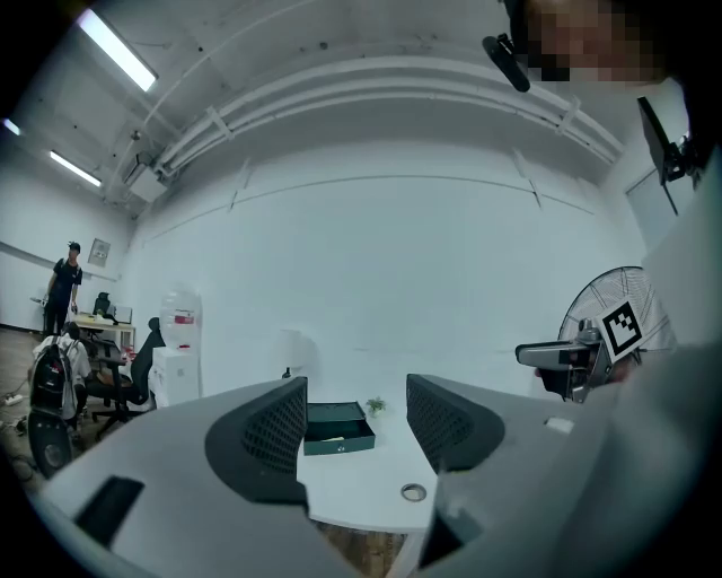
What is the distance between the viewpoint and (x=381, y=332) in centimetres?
84.3

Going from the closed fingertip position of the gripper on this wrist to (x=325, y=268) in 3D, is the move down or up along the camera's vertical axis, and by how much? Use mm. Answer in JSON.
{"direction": "up", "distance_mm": 181}

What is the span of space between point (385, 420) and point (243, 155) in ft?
9.860

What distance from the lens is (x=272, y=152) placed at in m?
1.431

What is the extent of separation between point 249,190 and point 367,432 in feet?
6.554

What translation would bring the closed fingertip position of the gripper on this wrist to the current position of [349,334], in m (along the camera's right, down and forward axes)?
(-0.066, 0.182, 0.761)

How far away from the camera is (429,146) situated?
107.2cm

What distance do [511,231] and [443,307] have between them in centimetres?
67.1

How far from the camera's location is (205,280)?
46.70 inches

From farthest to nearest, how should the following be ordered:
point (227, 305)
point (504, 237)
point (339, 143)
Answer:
point (339, 143) > point (227, 305) > point (504, 237)

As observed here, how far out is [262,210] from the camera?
121.2 cm

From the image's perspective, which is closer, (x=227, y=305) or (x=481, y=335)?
(x=481, y=335)

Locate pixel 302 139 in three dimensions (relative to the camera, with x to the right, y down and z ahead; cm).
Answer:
(-59.7, -157.1, 138.3)

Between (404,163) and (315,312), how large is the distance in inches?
47.78

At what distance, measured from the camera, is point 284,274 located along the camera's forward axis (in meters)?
1.026

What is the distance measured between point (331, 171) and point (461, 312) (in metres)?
1.336

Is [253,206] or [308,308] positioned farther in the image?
[253,206]

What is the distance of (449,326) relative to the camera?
2.580ft

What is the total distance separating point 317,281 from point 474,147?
163.9 centimetres

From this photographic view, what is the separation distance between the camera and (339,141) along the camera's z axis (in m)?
1.263

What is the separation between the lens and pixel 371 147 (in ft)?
3.827

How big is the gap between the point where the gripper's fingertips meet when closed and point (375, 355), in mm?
768

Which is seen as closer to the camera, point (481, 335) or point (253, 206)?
point (481, 335)

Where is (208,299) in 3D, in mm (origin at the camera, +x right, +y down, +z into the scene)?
(-1257, 82, 1132)

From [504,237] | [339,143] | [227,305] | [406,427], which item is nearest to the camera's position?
[406,427]

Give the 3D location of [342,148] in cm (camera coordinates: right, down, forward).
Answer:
(-15.5, -122.9, 122.5)

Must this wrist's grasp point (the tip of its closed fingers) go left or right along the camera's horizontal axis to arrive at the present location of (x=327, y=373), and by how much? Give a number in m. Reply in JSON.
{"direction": "left", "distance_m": 0.181}
